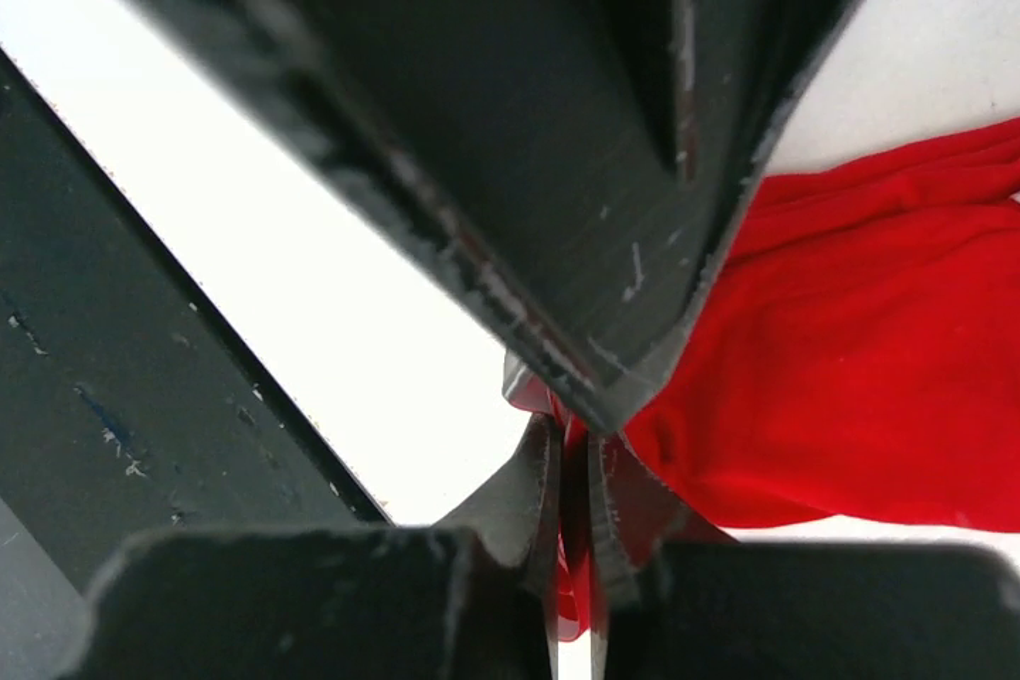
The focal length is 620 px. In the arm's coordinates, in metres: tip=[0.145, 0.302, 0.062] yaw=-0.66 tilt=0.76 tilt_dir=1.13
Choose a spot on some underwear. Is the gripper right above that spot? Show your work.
Underwear: pixel (903, 384)
Spot straight below the gripper: (602, 370)
Offset right in the picture ≈ 0.087 m
Offset up in the picture ≈ 0.002 m
Picture right, in the arm's axes = (cos(yaw), sin(yaw)) = (cos(-0.66), sin(-0.66)) = (0.790, -0.613)
Picture up, in the arm's axes = (-sin(yaw), cos(yaw)) = (0.613, 0.790)
Move = offset right × picture right + offset up × picture up = 0.087 × (0.790, -0.613) + 0.002 × (0.613, 0.790) = (0.070, -0.052) m
Goal = tip + move = (0.145, 0.302) + (0.070, -0.052) = (0.215, 0.250) m
Length of the move = √(0.070² + (-0.052)²) = 0.087 m
Lined up (within 0.02 m)? 0.087 ≥ 0.02, so no
